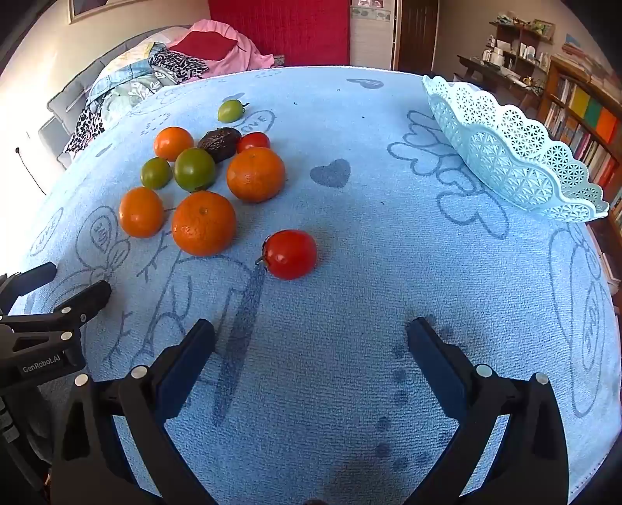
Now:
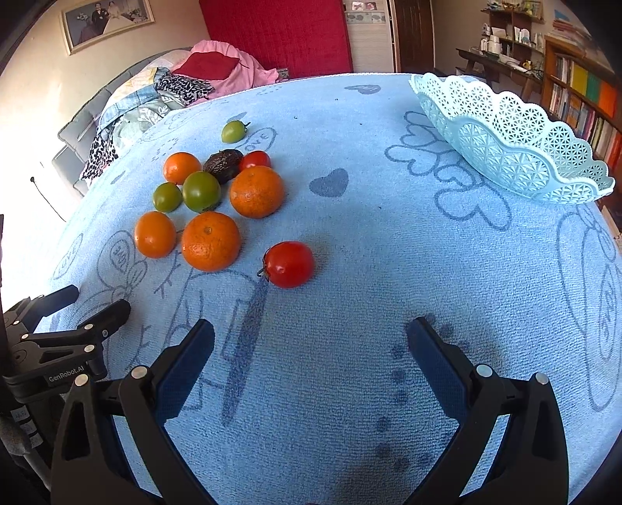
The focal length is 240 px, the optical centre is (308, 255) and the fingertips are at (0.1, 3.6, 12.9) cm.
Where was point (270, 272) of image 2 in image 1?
[271, 261]
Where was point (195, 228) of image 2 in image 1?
[189, 208]
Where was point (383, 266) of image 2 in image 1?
[386, 263]
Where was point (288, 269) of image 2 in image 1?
[290, 259]
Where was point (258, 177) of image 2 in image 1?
[260, 158]
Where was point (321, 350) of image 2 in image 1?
[321, 347]
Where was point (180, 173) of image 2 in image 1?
[173, 148]
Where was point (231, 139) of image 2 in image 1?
[227, 118]
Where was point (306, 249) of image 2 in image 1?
[309, 240]
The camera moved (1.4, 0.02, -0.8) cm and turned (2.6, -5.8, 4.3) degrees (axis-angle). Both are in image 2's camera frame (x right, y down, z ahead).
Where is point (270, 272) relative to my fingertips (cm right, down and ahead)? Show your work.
In image 1: (271, 261)
Lens distortion: small
Without the rotation = (271, 261) rotated by (-2.6, 5.8, -4.3) degrees = (296, 274)
Shift in x = 296 - 270 = 26 px
Pixels from centre = 296 - 308 = -12 px
Depth = (focal length · move right - pixels from centre · move ahead) / shift = (240 · 1.4 - (-12) · (-0.8)) / 26 = (336 - 9.6) / 26 = 326.4 / 26 = 12.6 cm
Right of the camera = (x - centre x) · depth / focal length = (270 - 308) · 12.6 / 240 = -2.0 cm
Down from the camera = (y - centre y) · depth / focal length = (272 - 255) · 12.6 / 240 = 0.9 cm
From the fingertips = (right, down, depth) - fingertips = (-2.0, 0.9, 12.6) - (0.1, 3.6, 12.9) = (-2.1, -2.7, -0.3) cm
Between the fingers? no
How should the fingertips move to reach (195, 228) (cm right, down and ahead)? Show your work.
In image 1: (189, 208)
Lens distortion: large, but it has little effect on this depth
Without the rotation = (189, 208) rotated by (-2.6, 5.8, -4.3) degrees = (216, 229)
Shift in x = 216 - 195 = 21 px
Pixels from centre = 216 - 308 = -92 px
Depth = (focal length · move right - pixels from centre · move ahead) / shift = (240 · 1.4 - (-92) · (-0.8)) / 21 = (336 - 73.6) / 21 = 262.4 / 21 = 12.5 cm
Right of the camera ≈ -6.4 cm
Down from the camera ≈ -1.5 cm
From the fingertips = (right, down, depth) - fingertips = (-6.4, -1.5, 12.5) - (0.1, 3.6, 12.9) = (-6.5, -5.1, -0.4) cm
Between the fingers? no
